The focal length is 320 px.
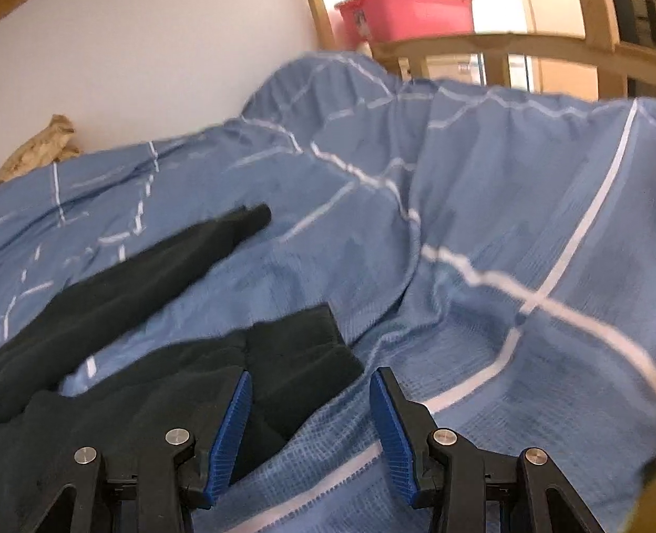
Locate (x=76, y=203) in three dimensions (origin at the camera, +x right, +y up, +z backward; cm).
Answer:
(-71.4, 19.6, -71.3)

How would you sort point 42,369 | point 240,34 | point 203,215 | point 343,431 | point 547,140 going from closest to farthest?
point 343,431 < point 42,369 < point 547,140 < point 203,215 < point 240,34

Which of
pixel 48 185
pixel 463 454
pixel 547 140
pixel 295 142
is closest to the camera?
pixel 463 454

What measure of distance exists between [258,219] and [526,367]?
0.929ft

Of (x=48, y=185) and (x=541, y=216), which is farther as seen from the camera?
(x=48, y=185)

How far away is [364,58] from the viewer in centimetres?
82.1

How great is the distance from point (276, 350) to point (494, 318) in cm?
10.6

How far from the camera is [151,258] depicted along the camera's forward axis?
32.9cm

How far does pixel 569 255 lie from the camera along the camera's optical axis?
13.7cm

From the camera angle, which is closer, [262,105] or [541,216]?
[541,216]

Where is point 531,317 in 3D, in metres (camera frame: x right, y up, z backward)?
(0.090, -0.021, -0.122)

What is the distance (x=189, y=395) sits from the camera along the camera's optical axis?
0.134 m

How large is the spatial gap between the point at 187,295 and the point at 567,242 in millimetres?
298

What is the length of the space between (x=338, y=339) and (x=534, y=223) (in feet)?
0.468

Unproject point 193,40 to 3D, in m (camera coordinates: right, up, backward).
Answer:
(-0.493, 0.877, -0.944)

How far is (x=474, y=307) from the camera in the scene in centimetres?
15.3

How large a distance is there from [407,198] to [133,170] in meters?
0.874

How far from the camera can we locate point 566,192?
0.590 feet

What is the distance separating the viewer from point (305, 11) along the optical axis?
104.0 cm

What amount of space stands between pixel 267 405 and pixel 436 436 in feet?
0.233

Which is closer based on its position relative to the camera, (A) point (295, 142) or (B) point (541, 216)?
(B) point (541, 216)

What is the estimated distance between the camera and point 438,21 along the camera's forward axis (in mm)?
894

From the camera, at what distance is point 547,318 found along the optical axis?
4.58 inches
